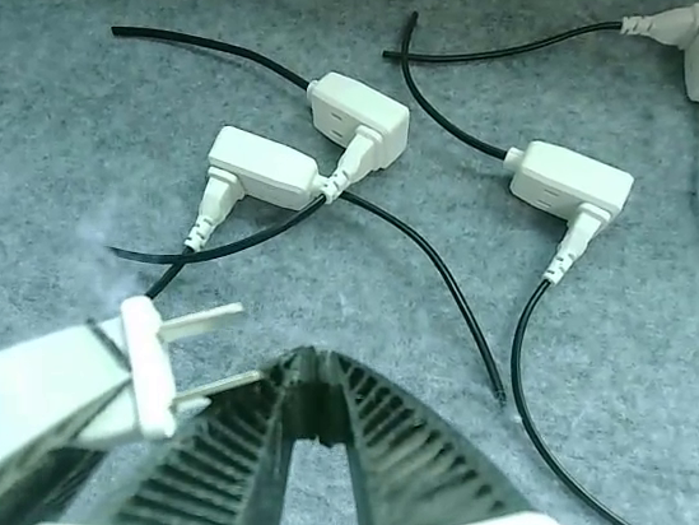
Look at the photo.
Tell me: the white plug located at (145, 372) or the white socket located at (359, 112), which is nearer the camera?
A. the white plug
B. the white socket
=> A.
